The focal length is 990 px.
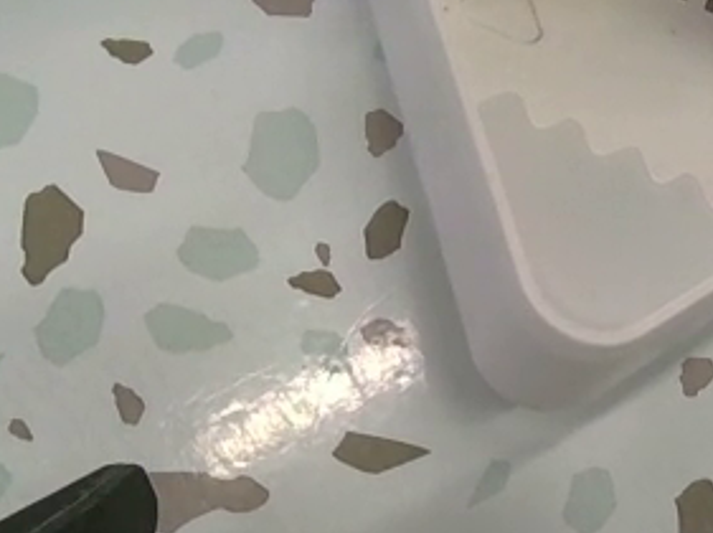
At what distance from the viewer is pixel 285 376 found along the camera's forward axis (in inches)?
7.95

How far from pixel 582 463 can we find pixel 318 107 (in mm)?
95

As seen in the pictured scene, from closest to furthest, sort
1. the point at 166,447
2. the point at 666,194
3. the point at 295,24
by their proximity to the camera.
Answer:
the point at 666,194, the point at 166,447, the point at 295,24

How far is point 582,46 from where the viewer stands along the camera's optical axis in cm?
18.2

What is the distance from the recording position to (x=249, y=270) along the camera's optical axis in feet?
0.68

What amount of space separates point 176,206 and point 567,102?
8.4 centimetres

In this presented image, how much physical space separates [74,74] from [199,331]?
62mm

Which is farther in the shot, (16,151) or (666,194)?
(16,151)

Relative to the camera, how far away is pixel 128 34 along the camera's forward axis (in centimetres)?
22.3

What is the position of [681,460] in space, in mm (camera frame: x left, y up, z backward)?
(-69, -41, -202)

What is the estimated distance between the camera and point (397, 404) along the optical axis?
0.20 m

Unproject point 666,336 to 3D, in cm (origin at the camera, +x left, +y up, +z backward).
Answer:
(-5.4, -1.2, -16.8)

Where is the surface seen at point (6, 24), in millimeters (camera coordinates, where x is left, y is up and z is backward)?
(72, 50, -221)

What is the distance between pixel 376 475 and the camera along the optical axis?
19.7 cm

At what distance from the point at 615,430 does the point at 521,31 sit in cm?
8.4

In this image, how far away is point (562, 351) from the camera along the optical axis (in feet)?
0.52

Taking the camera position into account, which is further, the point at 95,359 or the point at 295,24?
the point at 295,24

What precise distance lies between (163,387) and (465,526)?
0.216ft

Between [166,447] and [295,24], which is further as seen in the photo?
[295,24]

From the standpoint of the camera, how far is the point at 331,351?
204mm

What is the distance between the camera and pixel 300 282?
0.21 metres

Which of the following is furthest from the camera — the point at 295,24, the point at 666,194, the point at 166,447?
the point at 295,24
